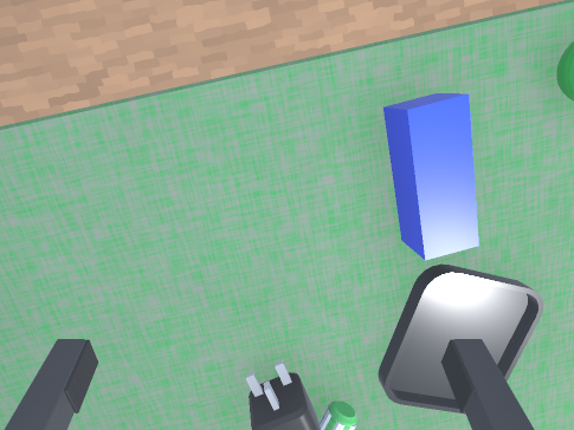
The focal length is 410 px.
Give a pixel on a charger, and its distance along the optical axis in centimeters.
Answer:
(284, 419), 25.9 centimeters

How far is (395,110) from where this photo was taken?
0.235m

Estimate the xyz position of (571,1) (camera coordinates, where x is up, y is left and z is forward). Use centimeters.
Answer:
(12.6, -16.8, 25.2)

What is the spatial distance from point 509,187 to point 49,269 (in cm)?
30.6

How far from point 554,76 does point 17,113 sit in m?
1.005

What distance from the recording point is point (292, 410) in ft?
0.861

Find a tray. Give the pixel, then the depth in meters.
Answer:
(455, 319), 0.304 meters

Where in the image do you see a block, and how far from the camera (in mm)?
(433, 173), 233 mm

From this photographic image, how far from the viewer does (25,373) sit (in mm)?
269

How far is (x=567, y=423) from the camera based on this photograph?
0.358 m

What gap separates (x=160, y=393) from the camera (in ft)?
0.950

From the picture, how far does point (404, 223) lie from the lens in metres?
0.269

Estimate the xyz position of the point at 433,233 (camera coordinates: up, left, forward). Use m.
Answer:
(-0.011, -0.087, 0.244)

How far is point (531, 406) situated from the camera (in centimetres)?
34.6

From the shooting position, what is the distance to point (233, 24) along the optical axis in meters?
0.914
